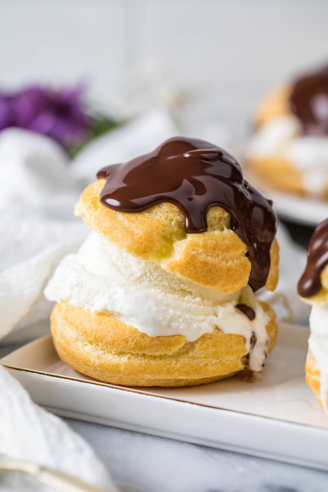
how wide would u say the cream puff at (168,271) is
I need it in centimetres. 7.3 cm
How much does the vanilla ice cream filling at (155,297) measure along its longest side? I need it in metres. 0.072 m
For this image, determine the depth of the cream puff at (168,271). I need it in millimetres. 275 mm
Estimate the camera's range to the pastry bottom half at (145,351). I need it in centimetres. 27.5 cm
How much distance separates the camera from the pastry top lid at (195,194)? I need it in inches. 10.9 in
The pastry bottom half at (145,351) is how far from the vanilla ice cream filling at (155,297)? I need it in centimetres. 1.8 cm
